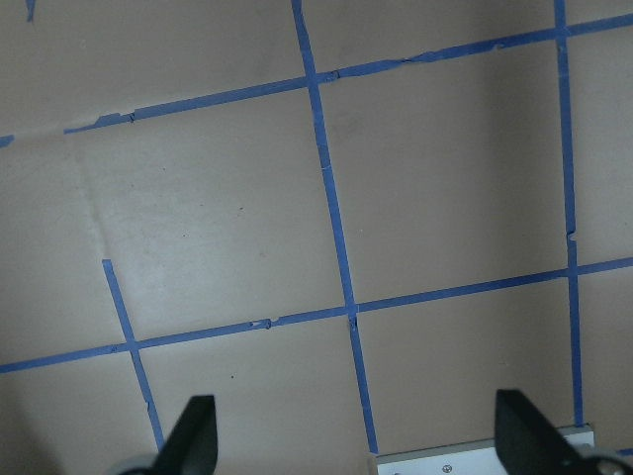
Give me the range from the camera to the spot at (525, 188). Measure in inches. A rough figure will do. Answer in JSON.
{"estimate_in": 19}
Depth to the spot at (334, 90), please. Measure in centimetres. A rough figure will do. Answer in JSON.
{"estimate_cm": 45}
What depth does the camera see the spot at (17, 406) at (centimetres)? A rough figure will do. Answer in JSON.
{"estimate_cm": 54}
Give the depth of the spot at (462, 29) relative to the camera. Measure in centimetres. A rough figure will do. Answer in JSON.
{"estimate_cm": 44}
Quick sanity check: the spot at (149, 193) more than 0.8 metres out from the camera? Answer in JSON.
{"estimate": false}
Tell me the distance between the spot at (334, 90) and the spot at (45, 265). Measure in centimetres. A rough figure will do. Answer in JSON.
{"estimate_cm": 36}
